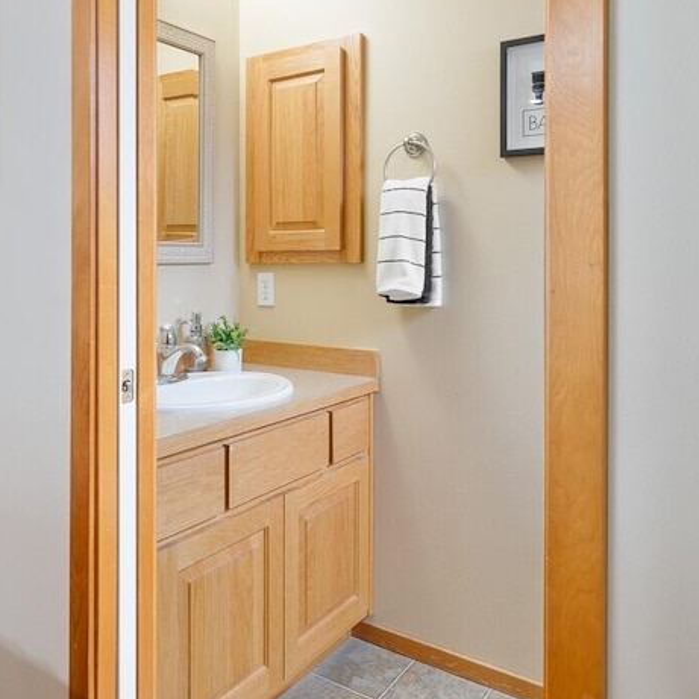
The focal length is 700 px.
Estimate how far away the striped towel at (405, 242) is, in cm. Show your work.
Opposite edges: (409, 178), (409, 305)
True size ≈ 38.0 cm
Size in pixels = 305 - 178 = 127 px
Depth = focal length × true size / size in pixels = 700 × 38.0 / 127 = 209.4 cm
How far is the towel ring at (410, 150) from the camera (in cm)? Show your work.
Opposite edges: (382, 166), (436, 166)
True size ≈ 17.0 cm
Size in pixels = 436 - 382 = 54 px
Depth = focal length × true size / size in pixels = 700 × 17.0 / 54 = 220.4 cm
